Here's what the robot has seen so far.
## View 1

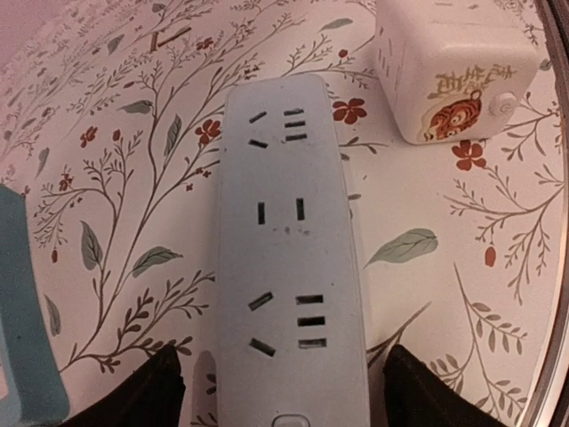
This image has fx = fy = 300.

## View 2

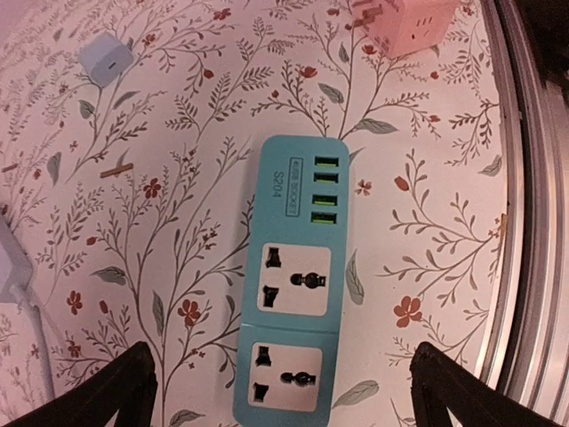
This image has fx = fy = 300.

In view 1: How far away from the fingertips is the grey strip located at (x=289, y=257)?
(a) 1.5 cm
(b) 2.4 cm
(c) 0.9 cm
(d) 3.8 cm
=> d
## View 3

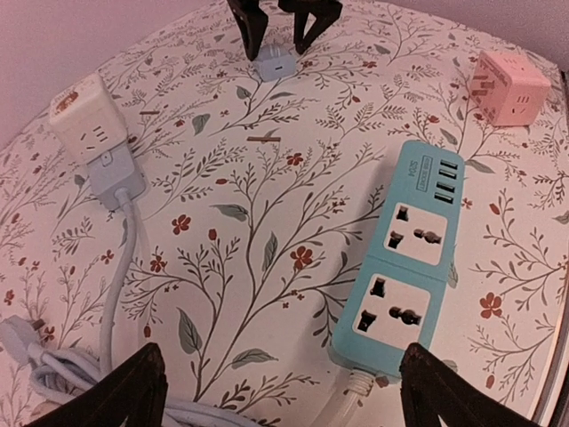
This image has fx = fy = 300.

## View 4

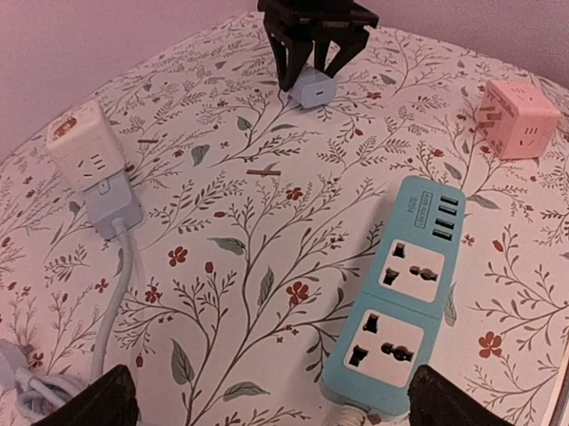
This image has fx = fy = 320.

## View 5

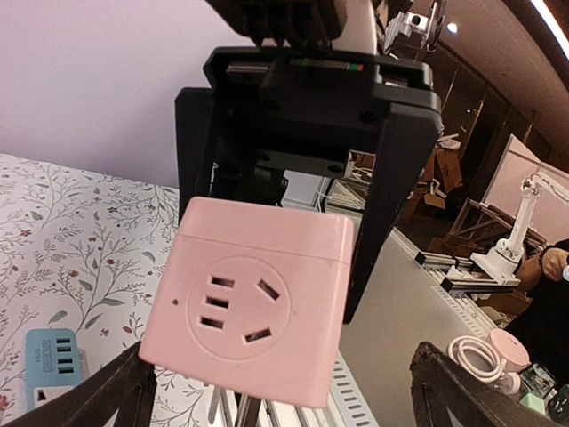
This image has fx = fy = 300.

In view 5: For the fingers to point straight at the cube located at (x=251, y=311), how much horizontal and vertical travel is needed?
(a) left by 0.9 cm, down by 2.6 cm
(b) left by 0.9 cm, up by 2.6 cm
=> b
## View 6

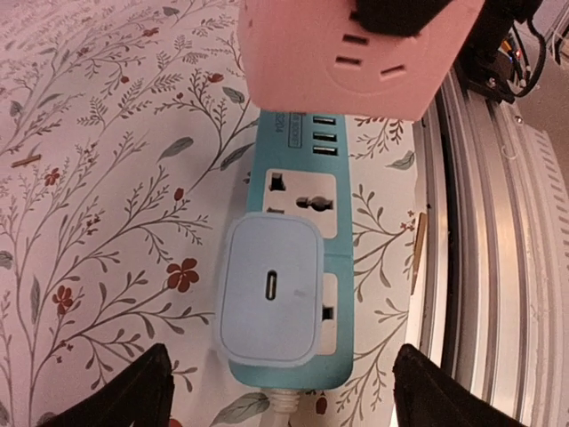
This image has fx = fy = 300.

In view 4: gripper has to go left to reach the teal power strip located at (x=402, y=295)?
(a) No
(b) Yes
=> a
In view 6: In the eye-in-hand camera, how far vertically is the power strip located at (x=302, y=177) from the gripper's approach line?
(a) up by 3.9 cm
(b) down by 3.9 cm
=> a
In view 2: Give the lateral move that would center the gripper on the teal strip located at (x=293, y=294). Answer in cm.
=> Right by 0.5 cm.
